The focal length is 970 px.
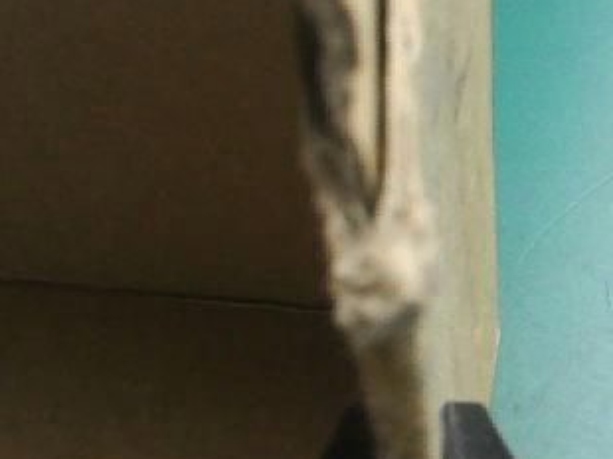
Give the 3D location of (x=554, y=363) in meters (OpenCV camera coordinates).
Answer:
(0.064, 0.035, 0.248)

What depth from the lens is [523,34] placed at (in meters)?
0.315

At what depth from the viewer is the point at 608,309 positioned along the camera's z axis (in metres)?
0.254

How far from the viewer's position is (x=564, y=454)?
0.234 meters

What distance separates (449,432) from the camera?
4.23 inches

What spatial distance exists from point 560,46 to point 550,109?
2.7 cm

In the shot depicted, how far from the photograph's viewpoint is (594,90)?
29.7cm

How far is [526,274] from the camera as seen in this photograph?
0.868 ft

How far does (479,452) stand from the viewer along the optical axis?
10.3cm

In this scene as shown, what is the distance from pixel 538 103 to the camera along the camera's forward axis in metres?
0.298

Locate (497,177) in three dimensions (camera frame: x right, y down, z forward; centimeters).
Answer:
(5.6, -1.6, 28.5)

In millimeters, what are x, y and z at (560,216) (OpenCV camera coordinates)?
(73, -4, 274)

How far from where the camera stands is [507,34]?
31.6cm
